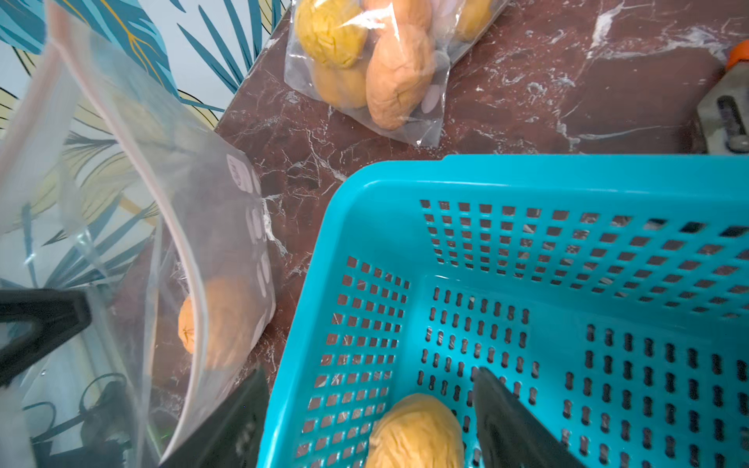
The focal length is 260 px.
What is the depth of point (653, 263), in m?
0.130
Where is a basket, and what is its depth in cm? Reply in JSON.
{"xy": [563, 272], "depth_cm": 16.1}
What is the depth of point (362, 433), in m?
0.177
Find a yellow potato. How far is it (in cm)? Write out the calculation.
Position in the image: (414, 437)
Edge pixels: (373, 430), (461, 430)
Apparent size = 461 - 373 = 88 px
Real size ≈ 5.3 cm
Distance = focal length * real size / apparent size = 260 * 5.3 / 88 = 15.7 cm
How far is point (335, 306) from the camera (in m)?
0.149
